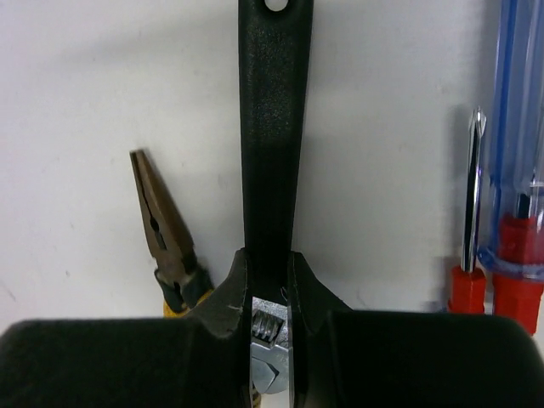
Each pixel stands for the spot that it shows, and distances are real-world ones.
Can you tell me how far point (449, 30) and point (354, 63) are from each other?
2.9 cm

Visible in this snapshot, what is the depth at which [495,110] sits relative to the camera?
9.5cm

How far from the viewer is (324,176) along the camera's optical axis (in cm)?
13.1

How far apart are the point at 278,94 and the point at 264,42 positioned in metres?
0.017

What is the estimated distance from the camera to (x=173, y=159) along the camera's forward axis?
0.511 ft

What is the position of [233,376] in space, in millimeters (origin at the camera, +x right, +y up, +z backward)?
(-7, -30, -58)

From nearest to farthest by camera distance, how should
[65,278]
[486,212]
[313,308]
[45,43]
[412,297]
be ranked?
[313,308]
[486,212]
[412,297]
[45,43]
[65,278]

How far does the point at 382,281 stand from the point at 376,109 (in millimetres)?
70

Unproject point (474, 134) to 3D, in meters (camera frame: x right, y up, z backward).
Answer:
(0.060, 0.022, -0.100)

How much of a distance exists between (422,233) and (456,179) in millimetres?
23

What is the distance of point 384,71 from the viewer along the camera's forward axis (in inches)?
4.29

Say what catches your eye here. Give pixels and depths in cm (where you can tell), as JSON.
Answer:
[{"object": "thin red-handled screwdriver", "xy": [467, 293], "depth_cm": 11.4}, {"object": "black-handled adjustable wrench", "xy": [271, 128], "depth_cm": 11.7}, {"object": "blue clear-handled screwdriver", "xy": [516, 128]}]

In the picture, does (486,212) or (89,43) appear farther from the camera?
(89,43)

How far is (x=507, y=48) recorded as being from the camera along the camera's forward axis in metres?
0.087

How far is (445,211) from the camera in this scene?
0.388 feet

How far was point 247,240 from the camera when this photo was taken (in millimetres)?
137

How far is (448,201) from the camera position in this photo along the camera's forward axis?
117mm

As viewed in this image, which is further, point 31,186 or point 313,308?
point 31,186
